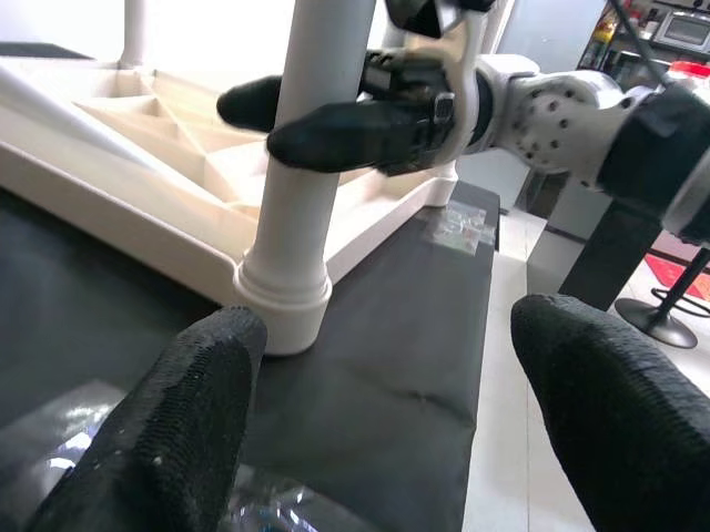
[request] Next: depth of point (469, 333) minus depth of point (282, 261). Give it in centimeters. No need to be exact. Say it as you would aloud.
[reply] ten centimetres
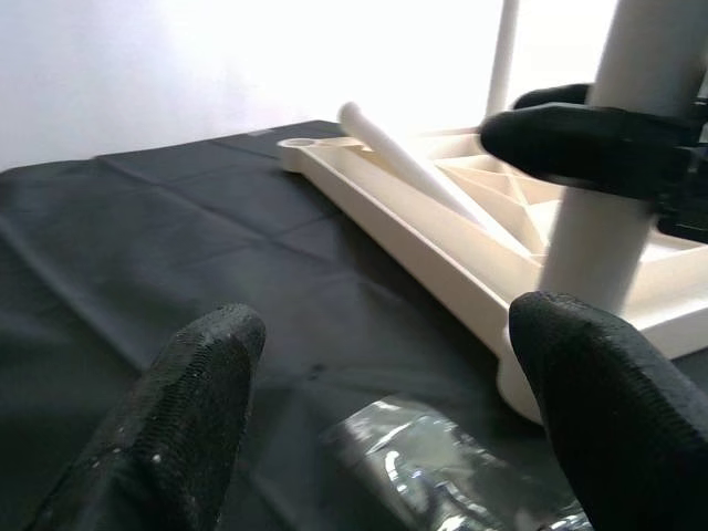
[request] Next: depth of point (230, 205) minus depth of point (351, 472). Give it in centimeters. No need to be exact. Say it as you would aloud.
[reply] twenty-nine centimetres
